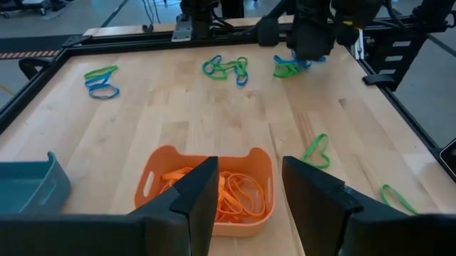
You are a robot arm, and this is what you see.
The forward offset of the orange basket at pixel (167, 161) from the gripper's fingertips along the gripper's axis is 0.183 m.
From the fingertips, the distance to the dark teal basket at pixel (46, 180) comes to 0.290 m.
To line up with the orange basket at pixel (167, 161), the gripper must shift left.
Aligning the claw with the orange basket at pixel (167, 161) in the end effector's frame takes 0.096 m left and 0.091 m down.
